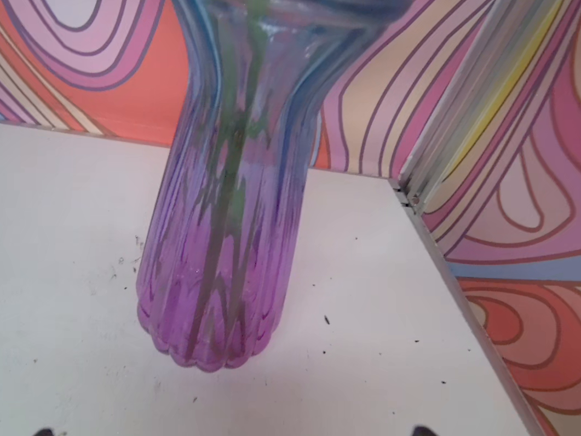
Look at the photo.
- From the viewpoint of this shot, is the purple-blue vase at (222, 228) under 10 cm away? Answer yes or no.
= No
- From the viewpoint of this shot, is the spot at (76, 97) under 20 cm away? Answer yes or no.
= No
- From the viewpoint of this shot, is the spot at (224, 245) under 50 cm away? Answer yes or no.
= Yes
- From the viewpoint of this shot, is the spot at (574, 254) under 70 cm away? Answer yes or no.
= Yes
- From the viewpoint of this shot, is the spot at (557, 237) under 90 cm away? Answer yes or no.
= Yes
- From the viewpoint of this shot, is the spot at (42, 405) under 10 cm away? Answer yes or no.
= No
